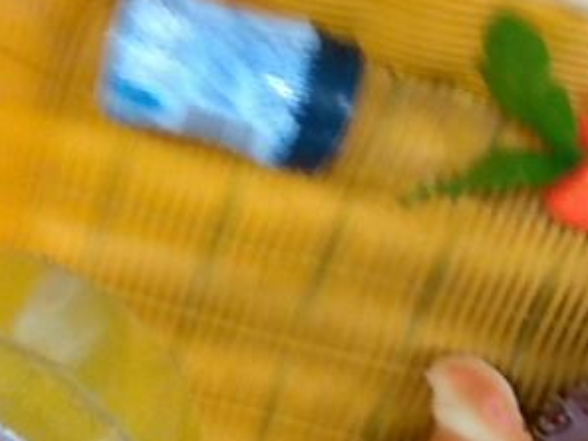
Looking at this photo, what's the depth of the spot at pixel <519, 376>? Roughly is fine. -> Approx. 326 mm.
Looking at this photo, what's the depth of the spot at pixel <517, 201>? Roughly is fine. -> Approx. 311 mm.
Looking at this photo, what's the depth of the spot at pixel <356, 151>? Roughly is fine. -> Approx. 301 mm.
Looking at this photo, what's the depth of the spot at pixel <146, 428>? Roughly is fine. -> Approx. 130 mm.
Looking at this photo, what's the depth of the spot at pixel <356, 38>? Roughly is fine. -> Approx. 276 mm.
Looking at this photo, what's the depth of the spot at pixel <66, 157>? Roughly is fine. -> Approx. 293 mm.
